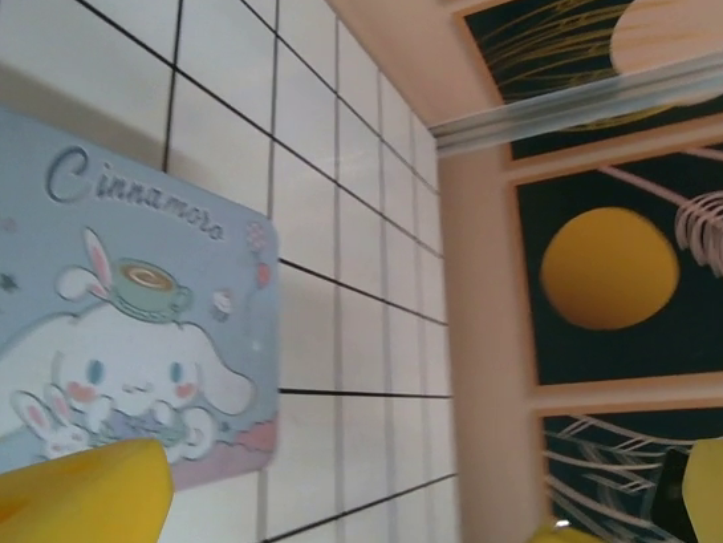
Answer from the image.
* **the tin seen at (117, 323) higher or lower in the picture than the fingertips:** higher
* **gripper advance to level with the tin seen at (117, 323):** 3.6 inches
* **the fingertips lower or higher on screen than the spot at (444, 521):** higher
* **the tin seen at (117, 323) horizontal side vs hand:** left
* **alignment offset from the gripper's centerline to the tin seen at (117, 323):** left 4.4 inches, then down 1.1 inches
